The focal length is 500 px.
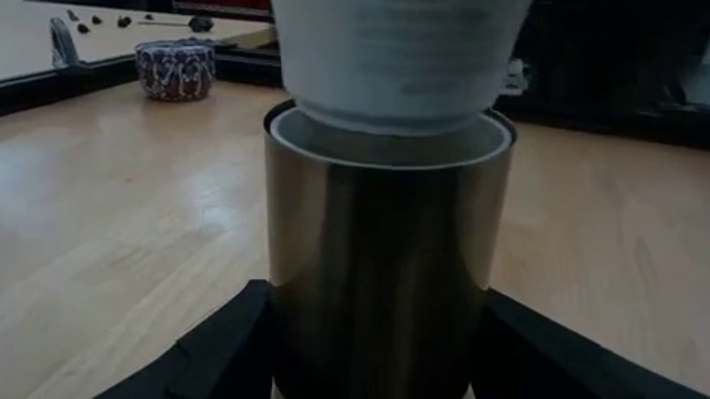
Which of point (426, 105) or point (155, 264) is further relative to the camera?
point (155, 264)

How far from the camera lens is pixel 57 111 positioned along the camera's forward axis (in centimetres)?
33.4

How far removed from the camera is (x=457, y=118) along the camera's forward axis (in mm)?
72

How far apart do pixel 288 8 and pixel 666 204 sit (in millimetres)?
270

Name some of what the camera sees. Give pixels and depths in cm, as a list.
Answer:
- brushed-metal cylindrical socket (384,284): 7.9 cm

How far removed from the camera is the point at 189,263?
17.9cm

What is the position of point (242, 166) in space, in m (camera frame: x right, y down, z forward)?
(-0.062, -0.018, 0.270)

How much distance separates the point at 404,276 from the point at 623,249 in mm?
181

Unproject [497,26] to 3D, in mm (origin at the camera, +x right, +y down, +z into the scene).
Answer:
(18, -22, 67)

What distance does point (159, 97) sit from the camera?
0.374 m

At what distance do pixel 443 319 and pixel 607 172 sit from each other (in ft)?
0.876

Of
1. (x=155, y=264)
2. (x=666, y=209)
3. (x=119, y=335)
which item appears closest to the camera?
(x=119, y=335)

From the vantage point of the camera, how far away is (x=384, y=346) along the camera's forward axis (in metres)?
0.084

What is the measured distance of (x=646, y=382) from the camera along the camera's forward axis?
0.217 ft

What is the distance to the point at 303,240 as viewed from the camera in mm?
80

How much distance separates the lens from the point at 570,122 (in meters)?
0.393

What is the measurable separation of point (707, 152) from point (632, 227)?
0.174m

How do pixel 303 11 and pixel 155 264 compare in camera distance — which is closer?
pixel 303 11
